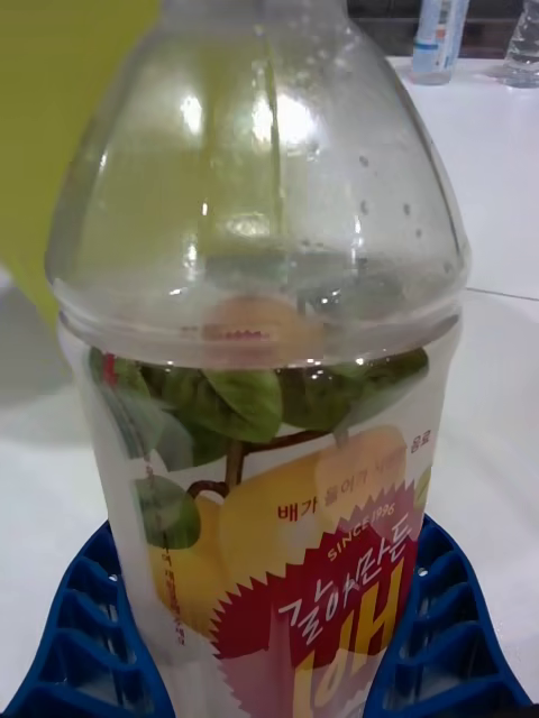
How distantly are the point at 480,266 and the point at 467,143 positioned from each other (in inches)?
9.74

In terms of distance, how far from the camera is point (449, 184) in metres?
0.46

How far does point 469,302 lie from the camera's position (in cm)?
33.3

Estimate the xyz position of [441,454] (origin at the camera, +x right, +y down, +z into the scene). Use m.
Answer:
(0.101, 0.053, 0.252)

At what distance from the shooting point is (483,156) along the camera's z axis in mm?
493

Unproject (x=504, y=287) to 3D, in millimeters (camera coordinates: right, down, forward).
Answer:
(188, -59, 344)

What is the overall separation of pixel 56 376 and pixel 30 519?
10.8cm

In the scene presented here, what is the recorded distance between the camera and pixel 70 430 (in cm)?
28.2

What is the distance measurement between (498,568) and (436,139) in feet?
1.64

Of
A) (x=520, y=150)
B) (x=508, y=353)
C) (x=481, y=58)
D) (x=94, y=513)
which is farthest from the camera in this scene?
(x=481, y=58)

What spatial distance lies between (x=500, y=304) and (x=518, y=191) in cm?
18.6

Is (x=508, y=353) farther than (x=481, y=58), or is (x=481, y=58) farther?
(x=481, y=58)

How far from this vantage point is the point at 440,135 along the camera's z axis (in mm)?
540

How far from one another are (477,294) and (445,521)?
19.0cm

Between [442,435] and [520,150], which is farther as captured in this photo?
[520,150]

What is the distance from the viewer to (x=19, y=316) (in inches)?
14.18

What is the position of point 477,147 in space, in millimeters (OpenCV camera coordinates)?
(248, -251, 509)

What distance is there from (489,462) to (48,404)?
0.914ft

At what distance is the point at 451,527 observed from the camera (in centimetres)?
22.5

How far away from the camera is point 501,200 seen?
0.43m

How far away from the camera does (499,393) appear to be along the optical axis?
278 mm

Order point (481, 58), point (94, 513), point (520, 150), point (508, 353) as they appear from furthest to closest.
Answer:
point (481, 58) > point (520, 150) > point (508, 353) > point (94, 513)
